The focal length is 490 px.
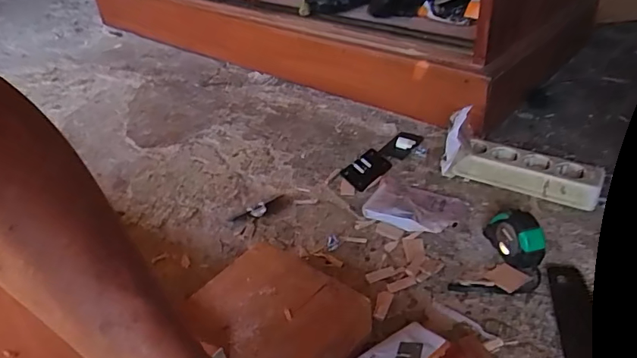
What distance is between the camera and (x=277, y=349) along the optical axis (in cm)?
45.1

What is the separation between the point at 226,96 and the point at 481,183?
0.57 metres

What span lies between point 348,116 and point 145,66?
0.57 m

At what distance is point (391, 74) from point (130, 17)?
872 millimetres

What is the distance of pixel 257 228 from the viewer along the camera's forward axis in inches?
26.77

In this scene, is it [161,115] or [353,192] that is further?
[161,115]

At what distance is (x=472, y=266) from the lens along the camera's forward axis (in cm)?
59.8

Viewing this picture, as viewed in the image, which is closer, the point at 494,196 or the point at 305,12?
the point at 494,196

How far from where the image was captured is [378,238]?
638 mm

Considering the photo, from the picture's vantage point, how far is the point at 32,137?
24.5 centimetres

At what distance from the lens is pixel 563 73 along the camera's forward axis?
103.3 centimetres

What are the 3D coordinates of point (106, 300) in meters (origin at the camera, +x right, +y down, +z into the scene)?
(-0.101, 0.058, 0.232)

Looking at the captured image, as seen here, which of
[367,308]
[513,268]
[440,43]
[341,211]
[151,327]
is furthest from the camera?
[440,43]

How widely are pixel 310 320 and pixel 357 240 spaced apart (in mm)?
189

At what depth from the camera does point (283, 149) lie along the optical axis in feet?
2.77

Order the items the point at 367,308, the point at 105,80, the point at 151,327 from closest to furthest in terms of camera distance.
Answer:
the point at 151,327 < the point at 367,308 < the point at 105,80

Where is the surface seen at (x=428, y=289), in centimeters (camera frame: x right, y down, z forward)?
(12.8, 12.9, 57.2)

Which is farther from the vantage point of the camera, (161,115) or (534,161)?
(161,115)

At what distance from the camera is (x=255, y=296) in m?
0.49

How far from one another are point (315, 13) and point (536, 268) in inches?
26.21

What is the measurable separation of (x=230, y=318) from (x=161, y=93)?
72.6 centimetres

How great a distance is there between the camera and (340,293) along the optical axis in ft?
1.61

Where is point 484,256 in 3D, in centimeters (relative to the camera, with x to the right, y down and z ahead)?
(21.0, 9.8, 61.7)
